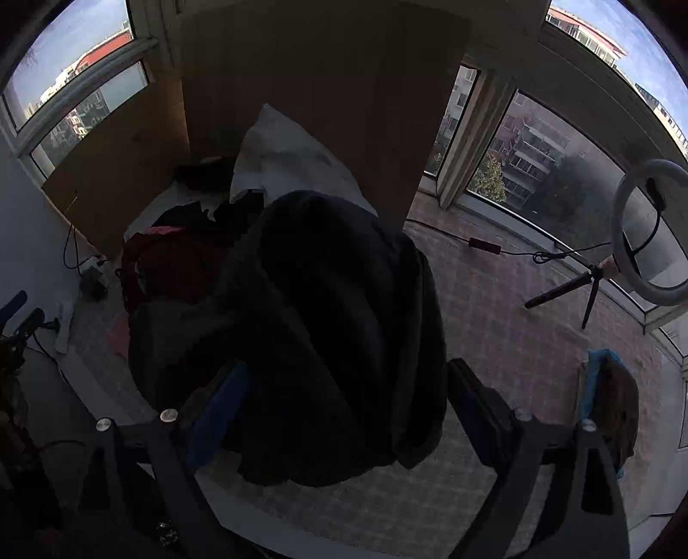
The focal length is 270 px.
How far does the camera sit from the surface at (388, 76)?
(a) 29 cm
(b) 20 cm
(c) 64 cm
(d) 43 cm
a
From the camera's point of view, is the surface at (228, 500) or the surface at (511, 267) farther away?
(a) the surface at (511, 267)
(b) the surface at (228, 500)
a
does the surface at (437, 269) sit closer to the lens than the surface at (497, 327) does
(a) Yes
(b) No
b
what depth is the surface at (453, 276) at
(a) 95 cm
(b) 46 cm
b
Tell me if the surface at (478, 148) is beyond 20 cm from the camera.
(a) No
(b) Yes
b
Please compute the straight-line distance between the surface at (437, 269) and the surface at (388, 76).
(a) 74 cm
(b) 35 cm
(c) 108 cm
(d) 51 cm
b
